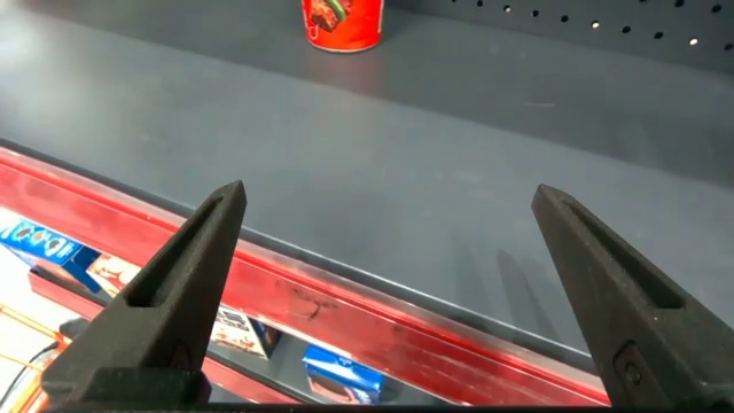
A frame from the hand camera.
Estimate the true distance between the point at x=565, y=251 and the point at x=375, y=286. (Unit: millimeters) Write numbers in words.
One hundred three millimetres.
Out of the point at x=192, y=86 and the point at x=375, y=286, which is closer in?
The point at x=375, y=286.
how far away is the point at x=629, y=367 from the camera in this shot
(Unit: millimeters) Write numbers in words.
Seventy-nine millimetres.
What's the camera's distance to the point at x=565, y=251, in millimeters? Write numbers in words.
One hundred four millimetres.
What margin of depth does the point at x=475, y=280 have over the point at x=216, y=273, in millimeters? Write numbers in words.
Ninety-three millimetres.
I want to know how far the point at x=634, y=238 is from the camera. (Unit: millimeters) Write numbers in words.
Two hundred eleven millimetres.
